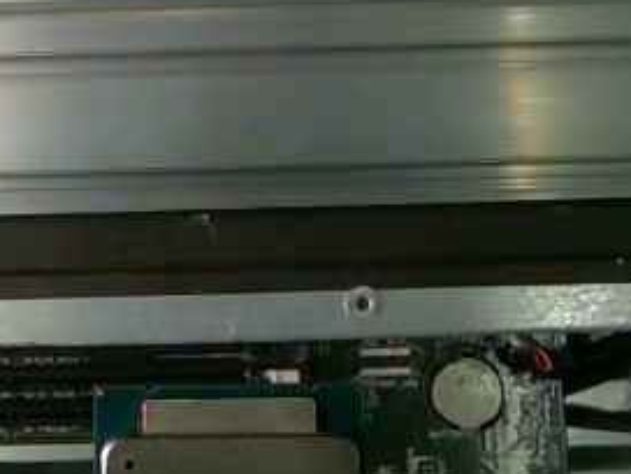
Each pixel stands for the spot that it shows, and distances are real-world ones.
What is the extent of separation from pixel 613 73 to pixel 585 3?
0.026 m

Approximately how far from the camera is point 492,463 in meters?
0.289

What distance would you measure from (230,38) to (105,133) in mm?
54

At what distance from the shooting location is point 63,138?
30.7 cm

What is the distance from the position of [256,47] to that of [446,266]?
197mm

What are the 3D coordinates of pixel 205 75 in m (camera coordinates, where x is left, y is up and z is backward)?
(0.038, 0.055, -0.313)

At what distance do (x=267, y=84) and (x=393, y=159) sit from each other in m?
0.050

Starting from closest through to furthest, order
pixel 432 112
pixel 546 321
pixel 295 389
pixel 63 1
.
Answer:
pixel 546 321
pixel 295 389
pixel 63 1
pixel 432 112

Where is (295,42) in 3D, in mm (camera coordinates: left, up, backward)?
(7, 67, -317)

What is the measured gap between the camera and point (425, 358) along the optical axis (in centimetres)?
28.7

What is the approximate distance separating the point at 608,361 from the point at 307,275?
0.198 m

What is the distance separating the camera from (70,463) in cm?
27.1

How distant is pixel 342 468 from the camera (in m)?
0.157

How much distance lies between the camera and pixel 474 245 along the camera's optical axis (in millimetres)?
134

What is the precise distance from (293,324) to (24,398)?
0.165 m

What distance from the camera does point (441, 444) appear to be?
28.8 centimetres

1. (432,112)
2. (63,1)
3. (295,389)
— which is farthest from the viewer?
(432,112)

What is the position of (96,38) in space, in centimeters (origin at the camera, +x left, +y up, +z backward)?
(7.5, 6.8, -30.7)

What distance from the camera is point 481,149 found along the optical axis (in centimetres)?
32.7

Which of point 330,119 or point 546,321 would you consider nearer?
point 546,321

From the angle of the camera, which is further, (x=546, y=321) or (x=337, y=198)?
(x=337, y=198)

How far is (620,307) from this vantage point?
5.45 inches

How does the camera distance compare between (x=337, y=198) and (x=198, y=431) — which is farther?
(x=337, y=198)
